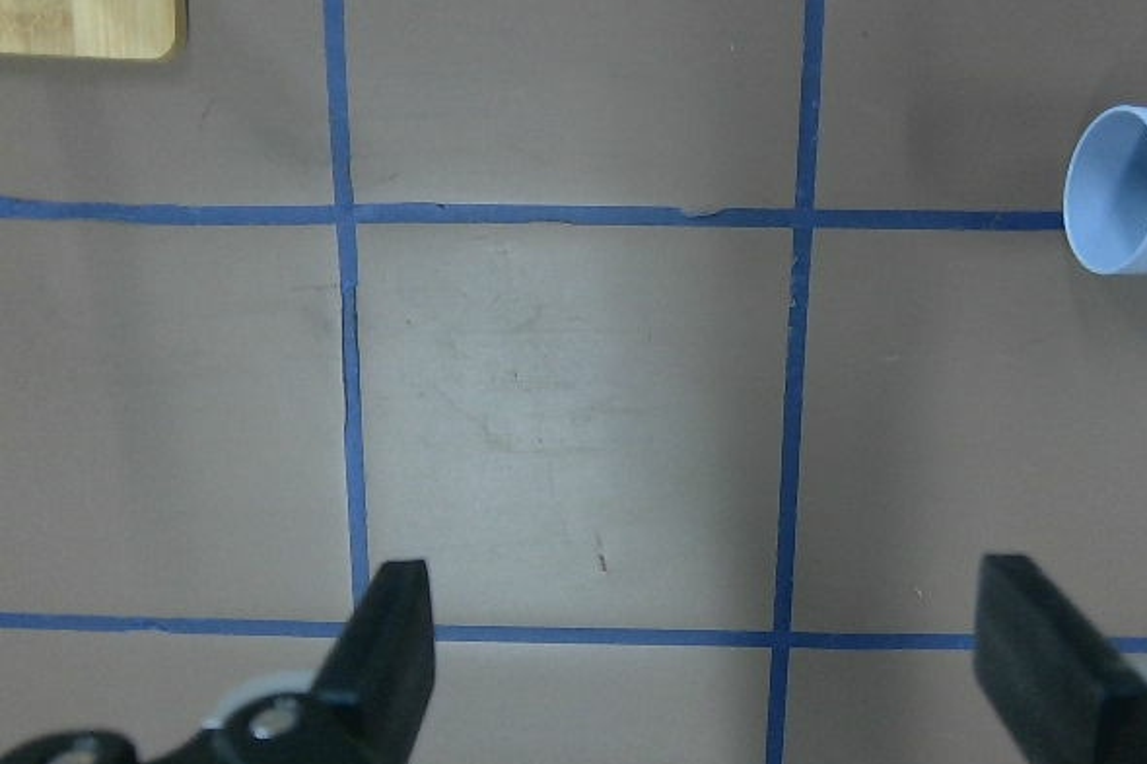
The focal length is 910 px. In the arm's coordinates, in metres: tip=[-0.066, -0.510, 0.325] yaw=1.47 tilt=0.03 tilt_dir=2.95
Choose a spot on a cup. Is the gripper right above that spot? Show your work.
Cup: at (1130, 187)
Going straight down, the gripper lands at: (672, 316)
Error right in the picture ≈ 0.229 m
Error up in the picture ≈ 0.064 m
Picture right, in the arm's axes = (cos(yaw), sin(yaw)) = (cos(1.47), sin(1.47)) = (0.101, 0.995)
Picture up, in the arm's axes = (-sin(yaw), cos(yaw)) = (-0.995, 0.101)
Move = error right × picture right + error up × picture up = 0.229 × (0.101, 0.995) + 0.064 × (-0.995, 0.101) = (-0.041, 0.234) m
Goal = tip + move = (-0.066, -0.510) + (-0.041, 0.234) = (-0.107, -0.276) m
Distance to move = √((-0.041)² + 0.234²) = 0.238 m
Lined up (within 0.02 m)? 0.238 ≥ 0.02, so no
